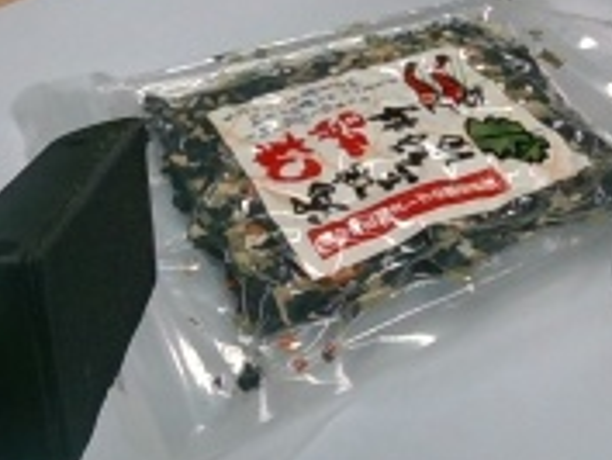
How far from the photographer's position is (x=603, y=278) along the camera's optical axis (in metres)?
0.263

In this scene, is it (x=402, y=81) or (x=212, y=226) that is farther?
(x=402, y=81)

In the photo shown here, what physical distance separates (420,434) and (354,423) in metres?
0.020

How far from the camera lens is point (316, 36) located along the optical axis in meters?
0.352

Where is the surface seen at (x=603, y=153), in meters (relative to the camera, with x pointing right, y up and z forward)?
(0.117, 0.030, 0.288)

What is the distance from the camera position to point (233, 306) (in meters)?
0.242

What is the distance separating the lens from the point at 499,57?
336 mm

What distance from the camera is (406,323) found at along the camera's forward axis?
24.0 cm

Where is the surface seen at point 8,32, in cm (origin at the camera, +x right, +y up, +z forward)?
(-14.8, 9.8, 37.8)

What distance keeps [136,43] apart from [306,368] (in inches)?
8.37

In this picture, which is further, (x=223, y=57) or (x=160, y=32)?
(x=160, y=32)

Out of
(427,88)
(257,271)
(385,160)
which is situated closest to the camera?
(257,271)

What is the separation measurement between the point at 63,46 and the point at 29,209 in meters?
0.313

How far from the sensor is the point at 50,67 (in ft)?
1.173

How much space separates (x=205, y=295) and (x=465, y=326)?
0.282 ft

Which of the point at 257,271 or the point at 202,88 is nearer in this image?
the point at 257,271

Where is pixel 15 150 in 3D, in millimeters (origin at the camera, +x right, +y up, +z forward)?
(-120, 33, 316)

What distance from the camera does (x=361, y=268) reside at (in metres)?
0.249

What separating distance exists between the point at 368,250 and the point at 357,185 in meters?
0.032

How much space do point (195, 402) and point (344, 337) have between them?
0.049 m

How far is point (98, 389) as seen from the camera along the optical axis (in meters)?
0.088

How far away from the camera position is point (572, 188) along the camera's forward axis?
269mm

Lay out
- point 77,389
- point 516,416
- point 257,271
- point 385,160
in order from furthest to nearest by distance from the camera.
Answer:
1. point 385,160
2. point 257,271
3. point 516,416
4. point 77,389
